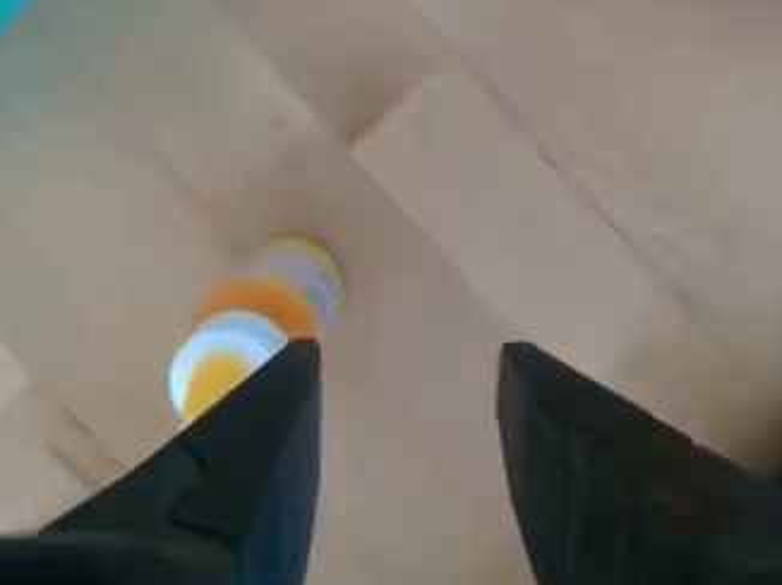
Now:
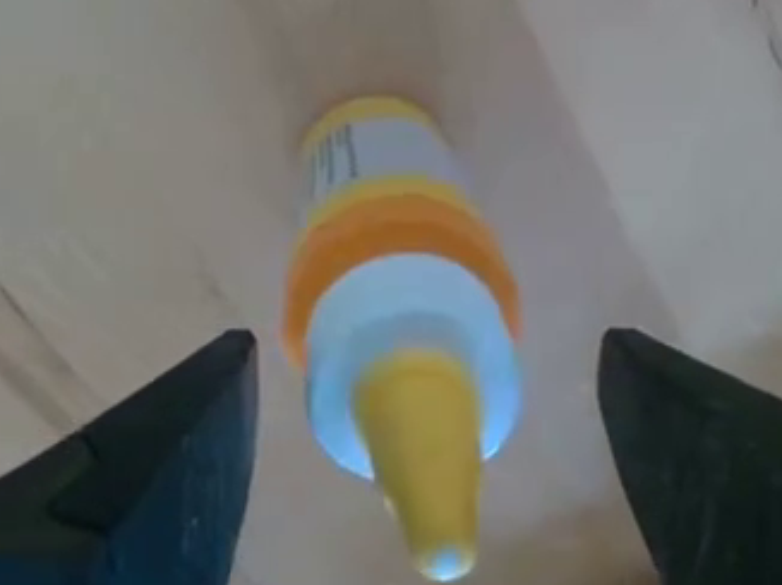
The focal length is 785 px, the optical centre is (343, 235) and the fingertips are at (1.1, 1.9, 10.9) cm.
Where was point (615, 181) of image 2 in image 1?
[466, 268]
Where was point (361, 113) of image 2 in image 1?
[265, 251]
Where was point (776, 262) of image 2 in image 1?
[610, 304]
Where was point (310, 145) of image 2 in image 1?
[247, 277]
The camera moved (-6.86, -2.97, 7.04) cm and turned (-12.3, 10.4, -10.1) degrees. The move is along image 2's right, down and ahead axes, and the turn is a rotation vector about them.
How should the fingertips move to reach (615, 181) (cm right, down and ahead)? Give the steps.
Match in image 1: (466, 268)
Lens distortion: small
Corrected for the turn = (466, 268) rotated by (12.3, -10.4, 10.1) degrees = (331, 108)
Parallax in x = 331 - 615 = -284 px
Pixels from centre = 331 - 343 = -12 px
Depth = (focal length × move right - pixels from centre × move ahead) / parallax = (785 × (-6.86) - (-12) × 7.04) / (-284) = (-5385.1 - (-84.48)) / (-284) = -5300.62 / (-284) = 18.7 cm
Right of the camera = (x - centre x) × depth / focal length = (615 - 343) × 18.7 / 785 = 6.5 cm
Down from the camera = (y - centre y) × depth / focal length = (181 - 235) × 18.7 / 785 = -1.3 cm
Offset = (right, down, depth) - fingertips = (6.5, -1.3, 18.7) - (1.1, 1.9, 10.9) = (5.4, -3.2, 7.8) cm
Between the fingers? no
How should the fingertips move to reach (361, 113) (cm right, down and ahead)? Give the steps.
Match in image 1: (265, 251)
Lens distortion: small
Corrected for the turn = (265, 251) rotated by (12.3, -10.4, 10.1) degrees = (127, 50)
Parallax in x = 127 - 361 = -234 px
Pixels from centre = 127 - 343 = -216 px
Depth = (focal length × move right - pixels from centre × move ahead) / parallax = (785 × (-6.86) - (-216) × 7.04) / (-234) = (-5385.1 - (-1520.64)) / (-234) = -3864.46 / (-234) = 16.5 cm
Right of the camera = (x - centre x) × depth / focal length = (361 - 343) × 16.5 / 785 = 0.4 cm
Down from the camera = (y - centre y) × depth / focal length = (113 - 235) × 16.5 / 785 = -2.6 cm
Offset = (right, down, depth) - fingertips = (0.4, -2.6, 16.5) - (1.1, 1.9, 10.9) = (-0.7, -4.5, 5.6) cm
Between the fingers? no
